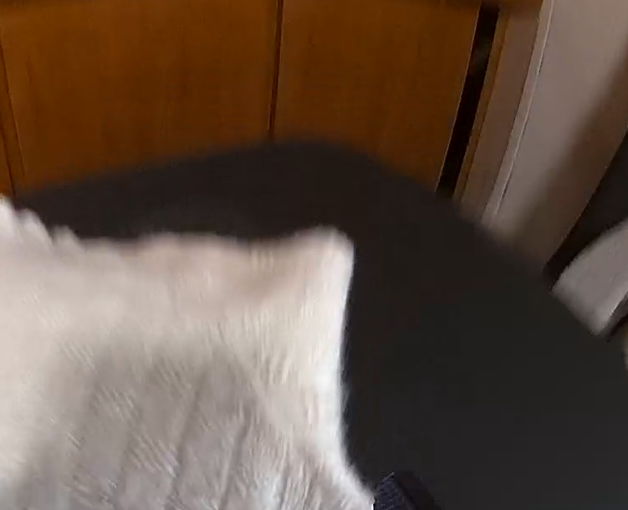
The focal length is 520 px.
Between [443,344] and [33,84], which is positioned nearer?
[443,344]

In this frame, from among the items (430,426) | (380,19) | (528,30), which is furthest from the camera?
(528,30)

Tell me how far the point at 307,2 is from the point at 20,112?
1.390 feet

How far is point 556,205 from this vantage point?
1.16 metres

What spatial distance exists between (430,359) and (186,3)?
20.31 inches

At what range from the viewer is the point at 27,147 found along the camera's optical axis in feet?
1.86

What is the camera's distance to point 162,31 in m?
0.60

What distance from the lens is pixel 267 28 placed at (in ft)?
2.23

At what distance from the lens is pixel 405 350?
1.191 ft

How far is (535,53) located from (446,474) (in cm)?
111.7

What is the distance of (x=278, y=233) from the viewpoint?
46.2 cm

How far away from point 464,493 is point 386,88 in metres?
0.72

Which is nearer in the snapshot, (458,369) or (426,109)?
(458,369)

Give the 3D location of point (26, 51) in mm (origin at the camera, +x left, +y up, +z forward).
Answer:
(317, 255, 508)

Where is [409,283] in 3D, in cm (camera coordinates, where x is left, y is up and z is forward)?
(-8.0, -2.2, 42.9)

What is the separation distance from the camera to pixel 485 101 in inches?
41.97

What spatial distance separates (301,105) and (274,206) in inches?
13.44

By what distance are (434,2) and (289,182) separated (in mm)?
535

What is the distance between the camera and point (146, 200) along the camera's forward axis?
0.48 m

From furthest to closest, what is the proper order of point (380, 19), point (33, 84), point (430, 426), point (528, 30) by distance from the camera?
point (528, 30) > point (380, 19) > point (33, 84) > point (430, 426)

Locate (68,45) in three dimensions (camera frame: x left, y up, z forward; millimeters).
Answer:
(275, 263, 535)

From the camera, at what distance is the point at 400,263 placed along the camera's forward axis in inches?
17.70

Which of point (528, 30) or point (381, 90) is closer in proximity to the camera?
point (381, 90)
